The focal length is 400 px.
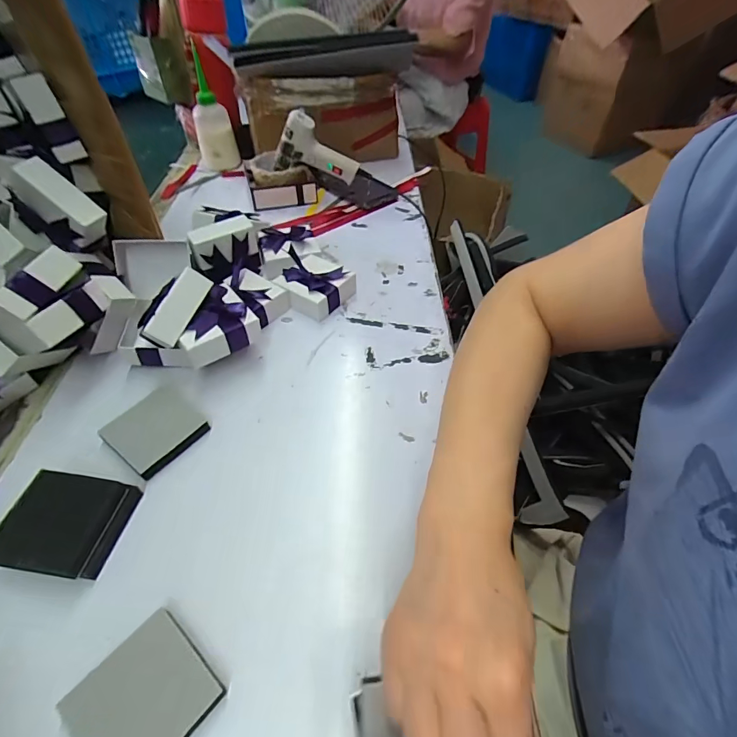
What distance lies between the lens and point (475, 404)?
0.281 meters

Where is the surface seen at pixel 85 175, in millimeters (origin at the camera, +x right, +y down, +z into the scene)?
(-302, -206, 430)

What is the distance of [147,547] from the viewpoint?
0.296 meters

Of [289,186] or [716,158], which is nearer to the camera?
[716,158]

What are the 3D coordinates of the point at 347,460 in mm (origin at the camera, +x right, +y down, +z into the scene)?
(-18, 79, 345)

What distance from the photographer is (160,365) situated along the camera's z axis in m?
0.401

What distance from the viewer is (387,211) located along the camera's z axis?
0.633m

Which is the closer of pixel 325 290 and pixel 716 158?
pixel 716 158

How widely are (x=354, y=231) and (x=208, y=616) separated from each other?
0.496 m

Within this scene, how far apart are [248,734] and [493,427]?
0.228 metres

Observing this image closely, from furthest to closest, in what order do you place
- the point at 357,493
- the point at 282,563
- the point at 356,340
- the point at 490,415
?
1. the point at 356,340
2. the point at 357,493
3. the point at 282,563
4. the point at 490,415

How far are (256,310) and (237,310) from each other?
5.6 cm

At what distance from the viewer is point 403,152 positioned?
0.770 meters

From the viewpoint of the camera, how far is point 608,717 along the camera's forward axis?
21.1 centimetres

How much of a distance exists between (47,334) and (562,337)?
0.405 m

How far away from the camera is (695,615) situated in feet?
0.539

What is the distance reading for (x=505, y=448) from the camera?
25.3 cm

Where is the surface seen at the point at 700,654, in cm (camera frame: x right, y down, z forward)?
(13.2, 11.4, 16.1)

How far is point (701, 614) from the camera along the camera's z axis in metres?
0.162

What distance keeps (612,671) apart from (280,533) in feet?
0.721

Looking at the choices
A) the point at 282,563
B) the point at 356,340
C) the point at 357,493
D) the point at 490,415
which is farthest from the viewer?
the point at 356,340

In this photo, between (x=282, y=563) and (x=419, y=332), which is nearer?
(x=282, y=563)

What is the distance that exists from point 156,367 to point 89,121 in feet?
0.796
